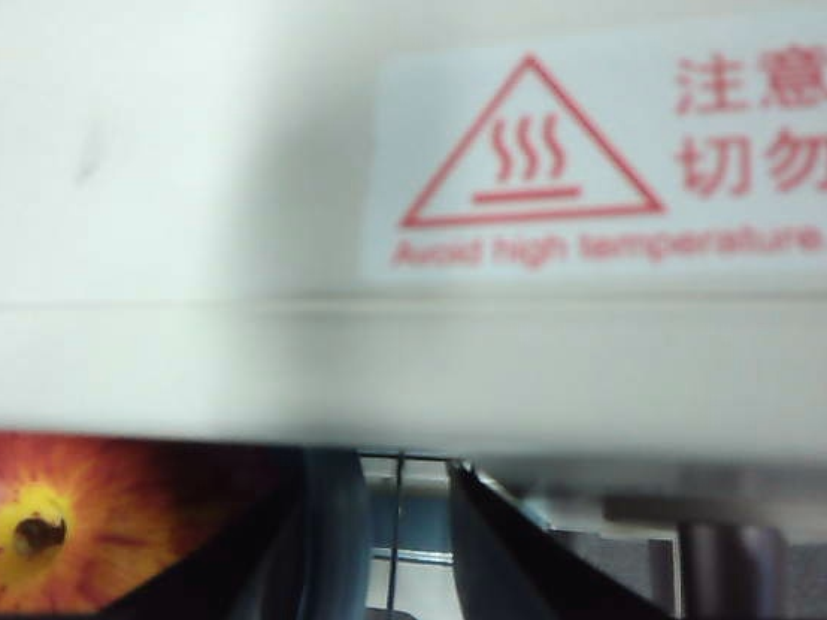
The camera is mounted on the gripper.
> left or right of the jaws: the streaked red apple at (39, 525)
left
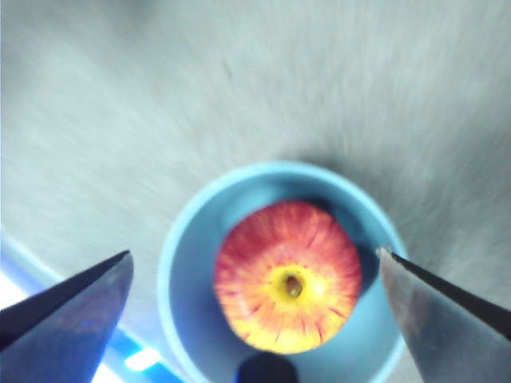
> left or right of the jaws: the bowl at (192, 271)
left
